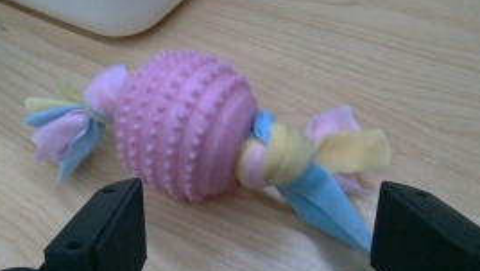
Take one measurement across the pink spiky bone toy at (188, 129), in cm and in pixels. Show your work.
Physical size ~ 13.0 cm
Edge pixels: (52, 98), (363, 170)
Apparent size = sqrt((363 - 52)**2 + (170 - 98)**2) = 319 px
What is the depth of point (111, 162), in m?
0.185
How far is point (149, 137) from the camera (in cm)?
13.1
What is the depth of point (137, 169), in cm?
14.3
